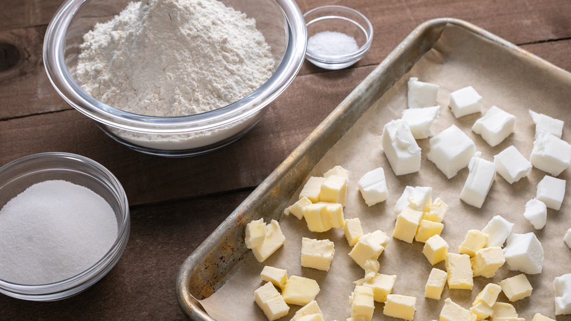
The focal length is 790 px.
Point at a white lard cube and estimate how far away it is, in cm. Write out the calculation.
Pixel: (401, 147)
Edge pixels: (391, 120), (409, 173)
Apparent size = √((409 - 391)² + (173 - 120)²) = 56 px
Physical size ≈ 3.8 cm
Depth = focal length · physical size / apparent size = 790 · 3.8 / 56 = 53.6 cm
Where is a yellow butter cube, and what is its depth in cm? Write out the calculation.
Pixel: (269, 242)
Edge pixels: (258, 261), (279, 224)
Apparent size = √((279 - 258)² + (261 - 224)²) = 43 px
Physical size ≈ 2.7 cm
Depth = focal length · physical size / apparent size = 790 · 2.7 / 43 = 49.6 cm
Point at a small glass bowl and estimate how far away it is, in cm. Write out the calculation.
Pixel: (338, 25)
Edge pixels: (306, 12), (366, 53)
Apparent size = √((366 - 306)² + (53 - 12)²) = 73 px
Physical size ≈ 5.8 cm
Depth = focal length · physical size / apparent size = 790 · 5.8 / 73 = 62.8 cm
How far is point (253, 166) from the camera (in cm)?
55.4
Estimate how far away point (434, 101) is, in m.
0.578
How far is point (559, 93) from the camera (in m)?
0.573
